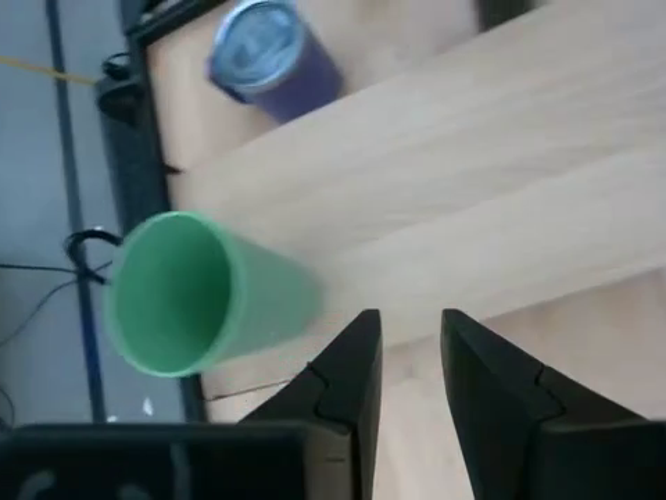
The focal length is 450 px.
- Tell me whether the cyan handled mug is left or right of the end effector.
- Left
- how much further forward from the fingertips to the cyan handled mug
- About 6.8 inches
